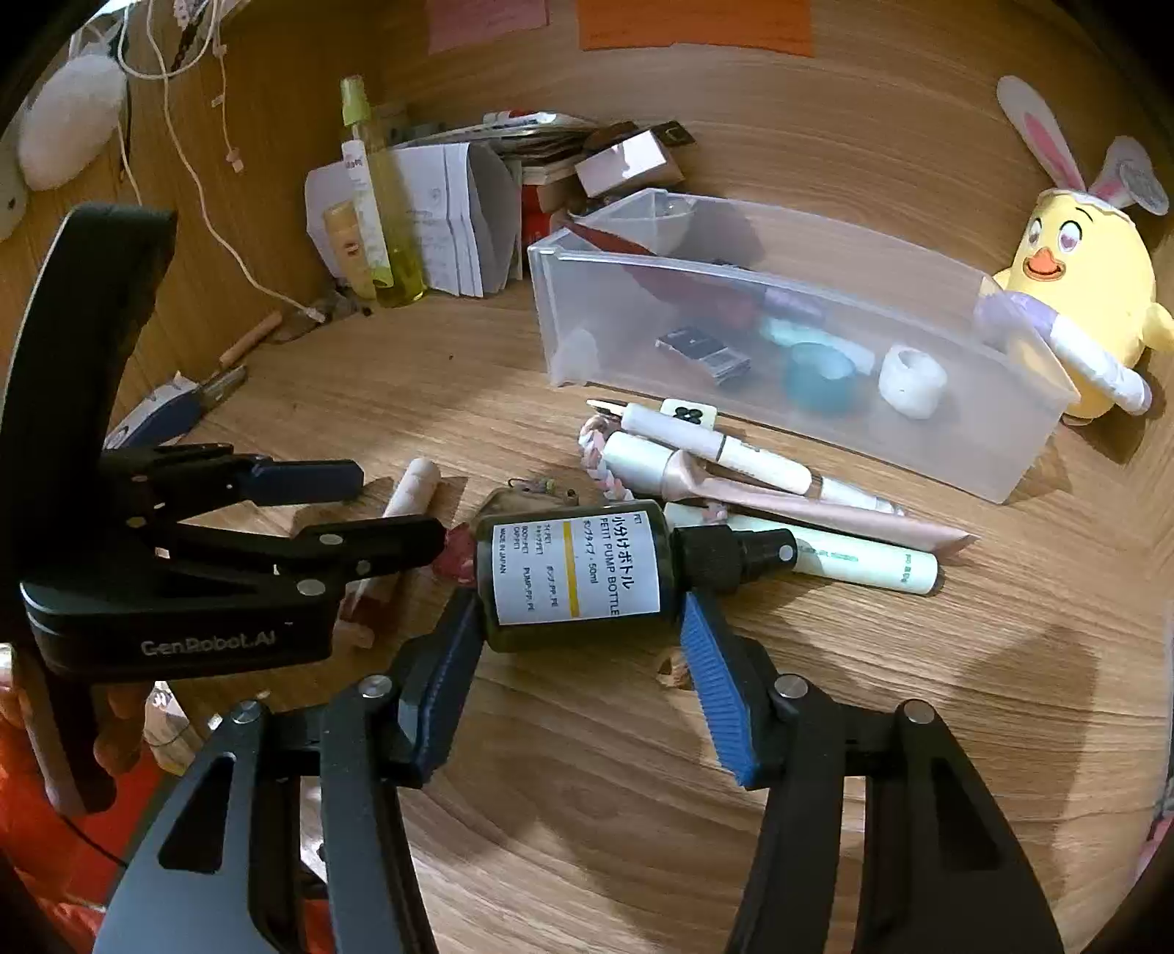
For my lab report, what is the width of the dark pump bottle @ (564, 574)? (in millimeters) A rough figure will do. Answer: around 35 millimetres
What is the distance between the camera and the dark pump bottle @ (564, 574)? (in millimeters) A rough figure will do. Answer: around 110 millimetres
